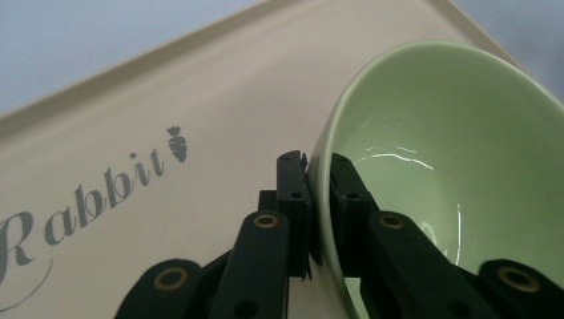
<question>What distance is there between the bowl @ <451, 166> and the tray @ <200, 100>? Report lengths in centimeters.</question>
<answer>13.2</answer>
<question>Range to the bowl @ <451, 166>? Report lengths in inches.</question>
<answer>5.4</answer>
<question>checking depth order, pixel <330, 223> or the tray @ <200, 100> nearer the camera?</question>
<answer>pixel <330, 223></answer>
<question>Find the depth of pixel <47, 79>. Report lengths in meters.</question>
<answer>0.142</answer>
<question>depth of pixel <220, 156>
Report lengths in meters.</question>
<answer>0.149</answer>
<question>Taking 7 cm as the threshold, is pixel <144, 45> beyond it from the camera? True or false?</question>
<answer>true</answer>
